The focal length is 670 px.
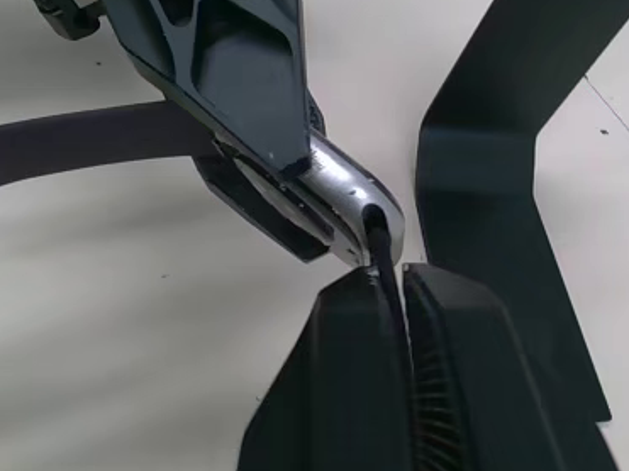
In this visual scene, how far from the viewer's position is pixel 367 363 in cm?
7.0

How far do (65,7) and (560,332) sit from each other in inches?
7.41

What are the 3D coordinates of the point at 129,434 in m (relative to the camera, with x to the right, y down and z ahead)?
(-0.050, 0.054, 0.184)

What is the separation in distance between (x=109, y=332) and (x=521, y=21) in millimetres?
159

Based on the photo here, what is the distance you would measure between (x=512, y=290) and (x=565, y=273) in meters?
0.032

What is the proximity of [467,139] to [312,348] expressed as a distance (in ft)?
0.652

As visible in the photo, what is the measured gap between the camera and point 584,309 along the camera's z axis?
25.1 cm

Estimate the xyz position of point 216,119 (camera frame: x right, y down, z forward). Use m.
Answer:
(-0.013, -0.016, 0.090)

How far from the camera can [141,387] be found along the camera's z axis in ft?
0.628

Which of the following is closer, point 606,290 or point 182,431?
point 182,431

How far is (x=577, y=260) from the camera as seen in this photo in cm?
26.2

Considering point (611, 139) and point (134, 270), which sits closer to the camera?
point (134, 270)

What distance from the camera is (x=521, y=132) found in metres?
0.262

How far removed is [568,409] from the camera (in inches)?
2.58

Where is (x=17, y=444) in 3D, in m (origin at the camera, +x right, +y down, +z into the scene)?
(-0.077, 0.055, 0.176)

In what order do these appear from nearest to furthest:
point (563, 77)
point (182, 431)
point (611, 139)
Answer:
point (182, 431)
point (563, 77)
point (611, 139)

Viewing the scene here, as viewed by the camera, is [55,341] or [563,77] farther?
[563,77]

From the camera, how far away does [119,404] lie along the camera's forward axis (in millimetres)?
188

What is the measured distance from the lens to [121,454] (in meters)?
0.181

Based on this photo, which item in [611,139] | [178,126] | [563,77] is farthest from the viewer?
[611,139]

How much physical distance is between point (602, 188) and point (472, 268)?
0.295 feet

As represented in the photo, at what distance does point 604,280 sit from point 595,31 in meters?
0.099

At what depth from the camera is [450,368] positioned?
6.8 cm
